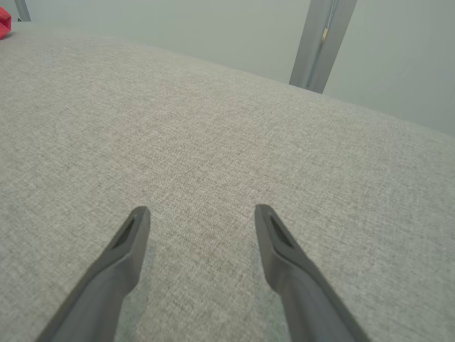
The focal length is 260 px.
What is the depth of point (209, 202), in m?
0.14
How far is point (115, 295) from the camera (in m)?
0.07
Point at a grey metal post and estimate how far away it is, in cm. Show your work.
Pixel: (320, 42)
Opposite edges: (301, 35), (339, 47)
Size in pixels = √((339 - 301)² + (47 - 35)²) = 40 px
Actual size ≈ 7.2 cm
Distance = focal length × actual size / size in pixels = 260 × 7.2 / 40 = 46.8 cm
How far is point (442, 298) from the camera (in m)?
0.10
